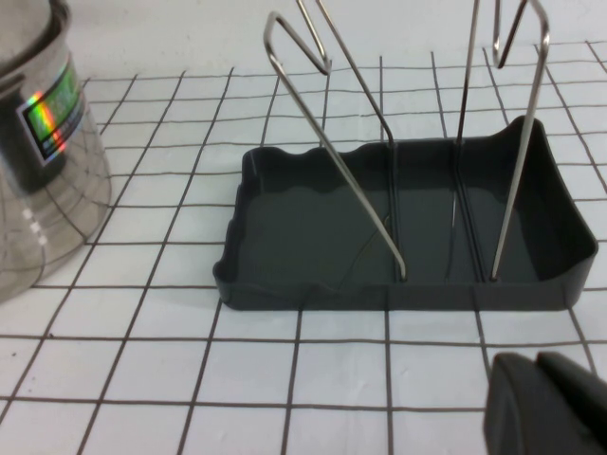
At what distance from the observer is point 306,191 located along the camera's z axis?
1.375 feet

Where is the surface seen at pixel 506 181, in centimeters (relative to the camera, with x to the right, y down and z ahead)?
(14.5, -4.1, 40.8)

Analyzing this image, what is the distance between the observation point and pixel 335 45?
22.08 inches

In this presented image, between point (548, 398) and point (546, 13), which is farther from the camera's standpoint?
point (546, 13)

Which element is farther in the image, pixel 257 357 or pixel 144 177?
pixel 144 177

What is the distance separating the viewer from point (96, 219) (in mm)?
394

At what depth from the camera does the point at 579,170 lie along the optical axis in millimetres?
409

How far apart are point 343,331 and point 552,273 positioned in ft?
0.42

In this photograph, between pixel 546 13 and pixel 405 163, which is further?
pixel 546 13

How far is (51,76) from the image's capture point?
0.33 metres

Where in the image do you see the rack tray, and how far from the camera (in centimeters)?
[313, 237], 38.2 centimeters

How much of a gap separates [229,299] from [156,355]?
50 millimetres

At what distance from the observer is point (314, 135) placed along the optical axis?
472mm

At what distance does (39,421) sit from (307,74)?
0.39 m

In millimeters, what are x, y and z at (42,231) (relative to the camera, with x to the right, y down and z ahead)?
(-156, -5, 348)

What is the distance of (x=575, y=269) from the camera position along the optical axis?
29.7cm

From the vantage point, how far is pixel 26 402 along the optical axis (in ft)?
0.99

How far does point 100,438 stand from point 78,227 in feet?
0.48
